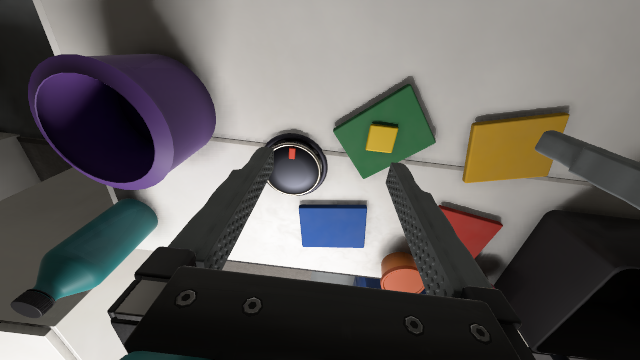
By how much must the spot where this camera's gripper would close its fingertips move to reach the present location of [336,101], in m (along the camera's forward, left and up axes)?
(0.252, -0.021, 0.129)

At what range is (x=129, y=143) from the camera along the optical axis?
17.29 inches

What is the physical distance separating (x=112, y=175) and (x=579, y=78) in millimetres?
761

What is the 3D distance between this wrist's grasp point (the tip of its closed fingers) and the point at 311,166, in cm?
29.2

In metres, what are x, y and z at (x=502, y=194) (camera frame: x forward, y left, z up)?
(0.491, -0.378, -0.030)

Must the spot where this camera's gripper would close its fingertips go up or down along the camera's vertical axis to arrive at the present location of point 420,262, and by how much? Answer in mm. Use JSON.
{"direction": "down", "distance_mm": 46}

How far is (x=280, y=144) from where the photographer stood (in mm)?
444

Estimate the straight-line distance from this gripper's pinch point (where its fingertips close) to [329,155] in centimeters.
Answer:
30.6

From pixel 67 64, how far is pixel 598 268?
82.2cm

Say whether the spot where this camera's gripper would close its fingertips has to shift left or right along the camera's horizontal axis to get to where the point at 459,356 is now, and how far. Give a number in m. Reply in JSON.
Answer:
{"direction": "right", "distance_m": 0.021}

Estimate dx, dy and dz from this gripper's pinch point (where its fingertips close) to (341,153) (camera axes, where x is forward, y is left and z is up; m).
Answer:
(0.296, -0.034, 0.042)

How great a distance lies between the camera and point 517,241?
1.802 ft

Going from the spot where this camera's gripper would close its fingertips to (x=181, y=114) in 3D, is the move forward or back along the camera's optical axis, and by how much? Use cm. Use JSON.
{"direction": "forward", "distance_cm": 17.7}

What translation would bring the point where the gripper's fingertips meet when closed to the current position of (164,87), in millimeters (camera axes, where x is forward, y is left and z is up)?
(162, 223, 118)

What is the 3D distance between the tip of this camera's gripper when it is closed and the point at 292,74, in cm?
29.4

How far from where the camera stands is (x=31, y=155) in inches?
59.59

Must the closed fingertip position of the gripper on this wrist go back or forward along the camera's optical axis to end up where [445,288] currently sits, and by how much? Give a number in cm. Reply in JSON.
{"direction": "back", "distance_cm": 8.6}

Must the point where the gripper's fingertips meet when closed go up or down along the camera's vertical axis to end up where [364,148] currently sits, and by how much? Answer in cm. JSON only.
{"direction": "up", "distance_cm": 4.9}

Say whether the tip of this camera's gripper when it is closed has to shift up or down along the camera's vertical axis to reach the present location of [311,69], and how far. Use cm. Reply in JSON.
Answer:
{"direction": "up", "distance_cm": 17.5}

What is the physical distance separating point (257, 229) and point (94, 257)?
29.6 centimetres
